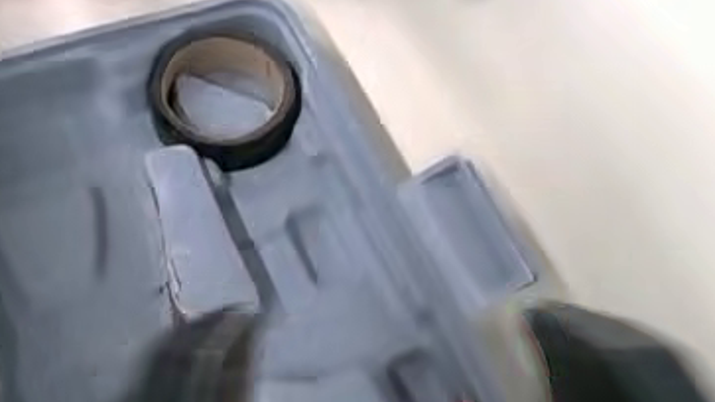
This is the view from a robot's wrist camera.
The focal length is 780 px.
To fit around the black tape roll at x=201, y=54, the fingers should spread 4 cm.
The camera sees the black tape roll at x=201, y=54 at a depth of 23 cm.
